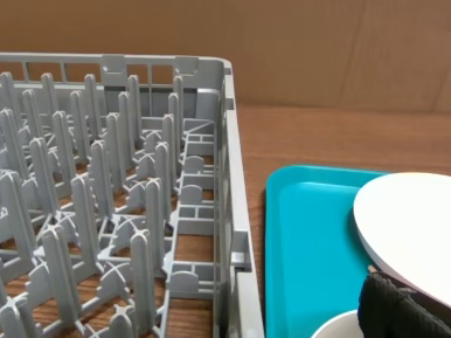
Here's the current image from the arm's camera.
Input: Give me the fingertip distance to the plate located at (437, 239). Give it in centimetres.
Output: ~33.7 cm
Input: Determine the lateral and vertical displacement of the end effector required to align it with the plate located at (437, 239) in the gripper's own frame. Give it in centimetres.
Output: 23.1 cm to the right and 14.5 cm down
